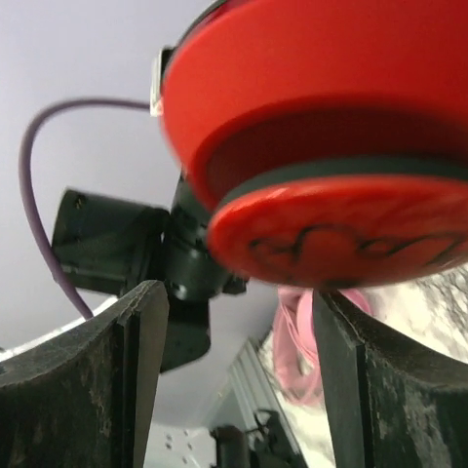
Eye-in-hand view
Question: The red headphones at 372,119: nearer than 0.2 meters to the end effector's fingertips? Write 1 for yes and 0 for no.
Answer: 1

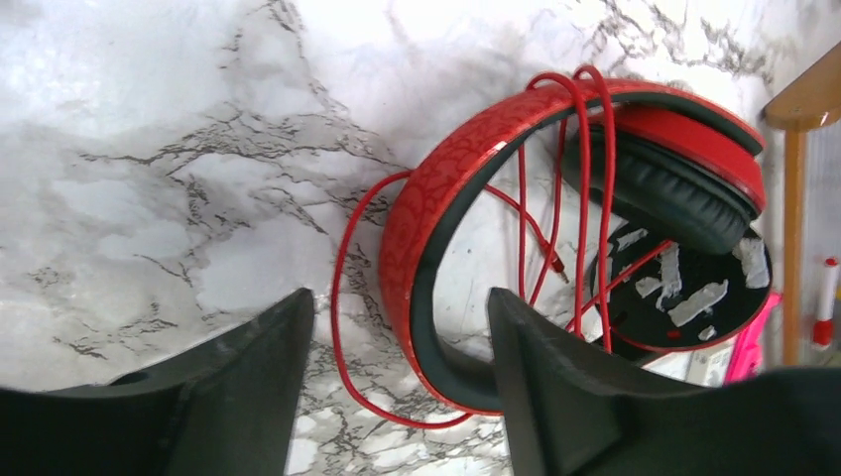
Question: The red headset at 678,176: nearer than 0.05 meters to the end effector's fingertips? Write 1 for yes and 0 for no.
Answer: 0

